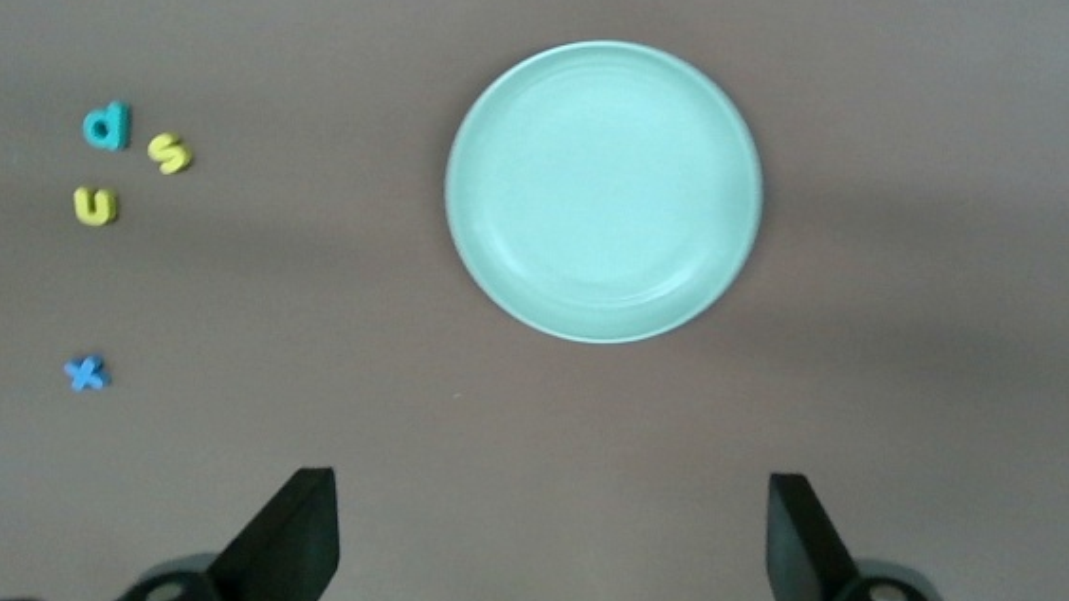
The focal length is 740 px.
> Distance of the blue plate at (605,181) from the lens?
In camera coordinates, the blue plate at (605,181) has a depth of 48.5 centimetres.
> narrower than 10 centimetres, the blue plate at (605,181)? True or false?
False
